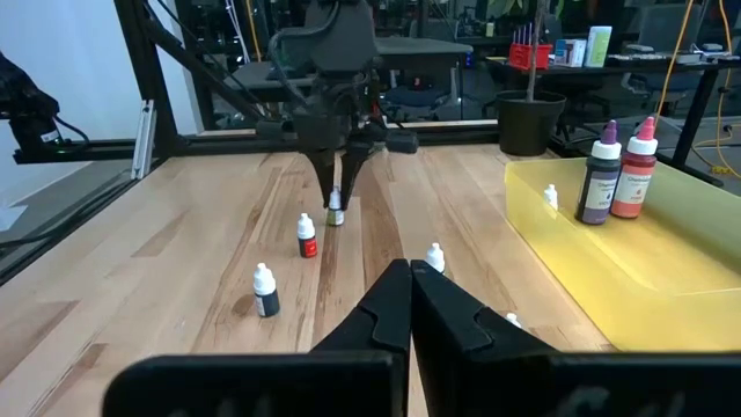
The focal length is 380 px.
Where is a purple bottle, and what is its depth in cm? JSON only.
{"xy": [603, 162], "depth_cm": 41.9}
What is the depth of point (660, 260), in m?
0.384
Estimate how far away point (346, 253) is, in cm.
41.3
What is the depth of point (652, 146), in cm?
42.3
